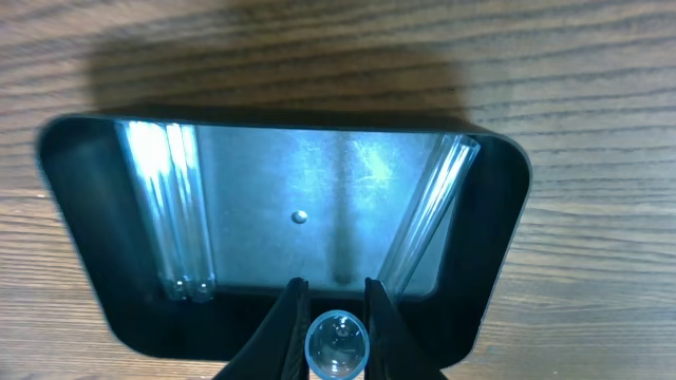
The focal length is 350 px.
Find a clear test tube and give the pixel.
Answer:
(337, 345)

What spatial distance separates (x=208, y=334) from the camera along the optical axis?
18.8cm

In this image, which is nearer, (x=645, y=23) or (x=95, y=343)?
(x=645, y=23)

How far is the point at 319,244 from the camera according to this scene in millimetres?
191

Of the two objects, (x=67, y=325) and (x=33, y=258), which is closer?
(x=33, y=258)

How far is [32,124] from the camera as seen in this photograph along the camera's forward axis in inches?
6.47

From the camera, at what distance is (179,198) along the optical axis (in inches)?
6.96

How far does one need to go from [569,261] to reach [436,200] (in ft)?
0.30

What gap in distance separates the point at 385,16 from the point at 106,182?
140 mm

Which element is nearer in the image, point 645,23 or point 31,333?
point 645,23

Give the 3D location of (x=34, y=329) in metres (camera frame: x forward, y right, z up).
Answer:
(0.235, -0.207, -0.094)

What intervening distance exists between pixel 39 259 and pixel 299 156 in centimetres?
17.4

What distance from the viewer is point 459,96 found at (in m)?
0.15

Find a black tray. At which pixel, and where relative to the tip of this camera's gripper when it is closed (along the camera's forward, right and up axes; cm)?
(496, 211), offset (4.6, 6.7, 2.3)

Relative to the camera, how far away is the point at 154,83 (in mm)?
153

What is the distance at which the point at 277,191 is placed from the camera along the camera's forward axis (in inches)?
6.93

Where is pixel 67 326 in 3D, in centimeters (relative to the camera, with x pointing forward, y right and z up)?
(23.3, -18.3, -9.1)

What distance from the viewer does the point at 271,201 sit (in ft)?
0.59

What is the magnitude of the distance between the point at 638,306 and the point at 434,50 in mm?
207
